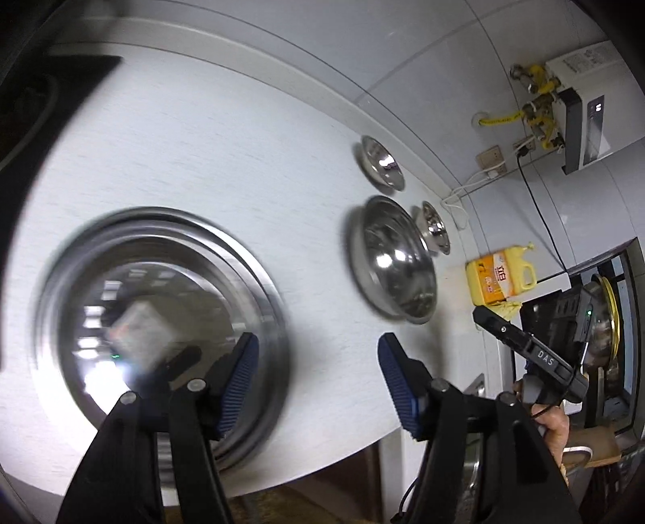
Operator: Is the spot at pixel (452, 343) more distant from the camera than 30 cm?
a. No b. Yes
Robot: b
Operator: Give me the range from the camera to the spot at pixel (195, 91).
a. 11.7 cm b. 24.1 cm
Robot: b
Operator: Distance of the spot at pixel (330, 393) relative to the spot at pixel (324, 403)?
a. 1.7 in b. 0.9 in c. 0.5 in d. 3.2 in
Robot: c
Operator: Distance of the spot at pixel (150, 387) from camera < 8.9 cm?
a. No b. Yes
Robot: a
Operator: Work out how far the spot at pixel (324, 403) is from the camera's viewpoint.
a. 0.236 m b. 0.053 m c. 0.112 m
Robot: a
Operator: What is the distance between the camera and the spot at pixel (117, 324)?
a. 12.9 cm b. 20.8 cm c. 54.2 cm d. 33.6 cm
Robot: a
